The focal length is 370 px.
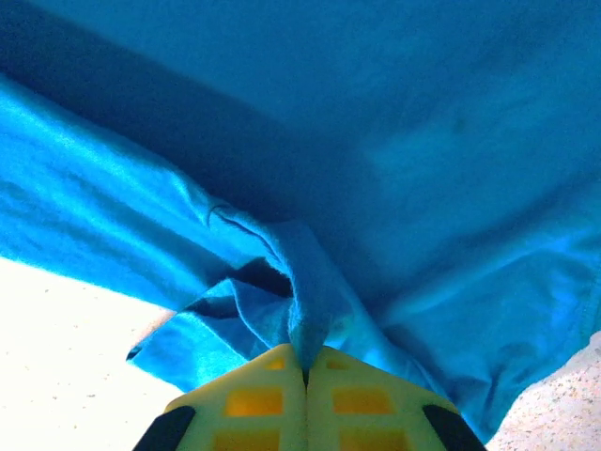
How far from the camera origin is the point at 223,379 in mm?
73

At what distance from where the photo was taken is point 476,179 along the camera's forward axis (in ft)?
0.55

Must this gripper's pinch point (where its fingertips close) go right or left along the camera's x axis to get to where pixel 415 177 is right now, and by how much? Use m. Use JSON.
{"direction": "right", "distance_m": 0.049}

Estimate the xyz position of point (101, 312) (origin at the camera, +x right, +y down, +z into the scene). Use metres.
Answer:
(-0.095, 0.040, 0.174)

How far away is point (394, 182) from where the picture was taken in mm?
162

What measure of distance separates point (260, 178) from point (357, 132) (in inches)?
1.76

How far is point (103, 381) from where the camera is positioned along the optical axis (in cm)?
19.1

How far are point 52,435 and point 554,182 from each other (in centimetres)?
29.1

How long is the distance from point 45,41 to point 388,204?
0.14 m

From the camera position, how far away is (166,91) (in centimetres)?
13.8

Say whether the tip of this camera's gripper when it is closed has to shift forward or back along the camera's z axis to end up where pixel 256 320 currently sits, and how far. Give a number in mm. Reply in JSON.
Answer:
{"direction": "forward", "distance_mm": 60}

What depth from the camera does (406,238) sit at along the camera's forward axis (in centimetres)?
17.3

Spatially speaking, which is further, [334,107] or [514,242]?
[514,242]

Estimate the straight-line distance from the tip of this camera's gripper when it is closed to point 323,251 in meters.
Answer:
0.08

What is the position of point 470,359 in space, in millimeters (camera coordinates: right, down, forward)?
(93, 72, 201)

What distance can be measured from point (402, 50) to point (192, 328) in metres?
0.15

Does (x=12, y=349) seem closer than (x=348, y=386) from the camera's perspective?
No

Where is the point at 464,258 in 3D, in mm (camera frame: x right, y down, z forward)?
(79, 14, 177)

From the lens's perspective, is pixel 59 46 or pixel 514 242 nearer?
pixel 59 46

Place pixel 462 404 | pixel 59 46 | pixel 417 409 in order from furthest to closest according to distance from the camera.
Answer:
pixel 462 404 > pixel 59 46 > pixel 417 409

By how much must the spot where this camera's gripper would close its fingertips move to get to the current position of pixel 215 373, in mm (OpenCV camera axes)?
(-45, 39, 93)

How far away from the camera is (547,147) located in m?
0.17

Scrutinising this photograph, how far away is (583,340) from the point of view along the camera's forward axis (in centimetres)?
20.7

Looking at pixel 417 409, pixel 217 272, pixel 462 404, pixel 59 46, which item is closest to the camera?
pixel 417 409

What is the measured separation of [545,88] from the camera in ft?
0.51

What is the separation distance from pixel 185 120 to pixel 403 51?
8.9 centimetres

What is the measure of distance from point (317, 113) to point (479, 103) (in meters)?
0.07
